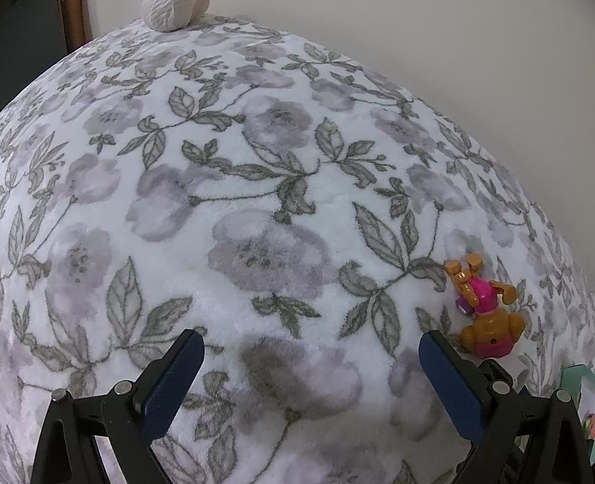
Which sits further from the lens, point (289, 294) or point (421, 343)?
point (289, 294)
For point (336, 455) and point (478, 257), whose distance to the camera is larger?
point (478, 257)
Tell me how far into the scene point (487, 303) sits, measured from the camera. A rough figure will do.
13 cm
What's the distance to point (504, 341) from the camera position? A rough figure will do.
12 cm
Between point (504, 341) and point (216, 184), how far is it? A rough figure will do.
22 cm
How far away does point (216, 184) sit from the point where this was shot? A rough figure will do.
17 cm
Find the distance between point (487, 303) and point (336, 455). A rough figure will do.
13 cm
